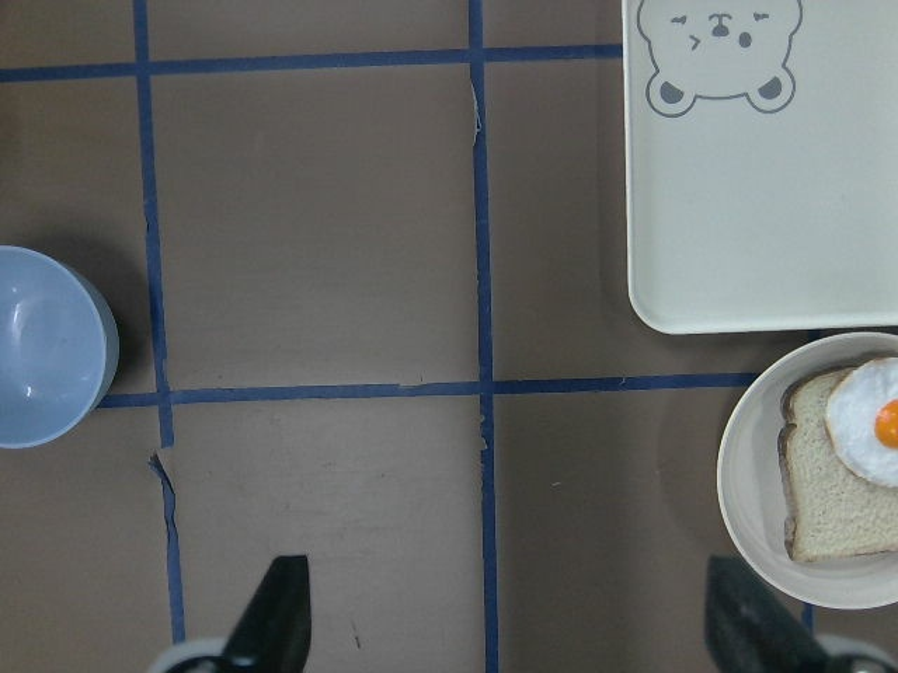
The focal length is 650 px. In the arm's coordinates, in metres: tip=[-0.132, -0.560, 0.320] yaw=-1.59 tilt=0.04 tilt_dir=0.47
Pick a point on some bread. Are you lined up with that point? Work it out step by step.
Bread: at (843, 515)
Spot straight below the gripper: (478, 385)
Gap right in the image ≈ 0.261 m
Gap up in the image ≈ -0.094 m
Image right, in the arm's axes = (cos(yaw), sin(yaw)) = (cos(-1.59), sin(-1.59)) = (-0.019, -1.000)
Image up, in the arm's axes = (-sin(yaw), cos(yaw)) = (1.000, -0.019)
Move = gap right × image right + gap up × image up = 0.261 × (-0.019, -1.000) + (-0.094) × (1.000, -0.019) = (-0.099, -0.259) m
Target = tip + move = (-0.132, -0.560) + (-0.099, -0.259) = (-0.231, -0.819) m
Distance to move = √((-0.099)² + (-0.259)²) = 0.277 m
Lined up (within 0.02 m)? 0.277 ≥ 0.02, so no
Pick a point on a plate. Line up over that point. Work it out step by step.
Plate: at (859, 582)
Spot straight below the gripper: (478, 385)
Gap right in the image ≈ 0.277 m
Gap up in the image ≈ -0.147 m
Image right, in the arm's axes = (cos(yaw), sin(yaw)) = (cos(-1.59), sin(-1.59)) = (-0.019, -1.000)
Image up, in the arm's axes = (-sin(yaw), cos(yaw)) = (1.000, -0.019)
Move = gap right × image right + gap up × image up = 0.277 × (-0.019, -1.000) + (-0.147) × (1.000, -0.019) = (-0.152, -0.274) m
Target = tip + move = (-0.132, -0.560) + (-0.152, -0.274) = (-0.284, -0.834) m
Distance to move = √((-0.152)² + (-0.274)²) = 0.313 m
Lined up already (within 0.02 m)? 0.313 ≥ 0.02, so no
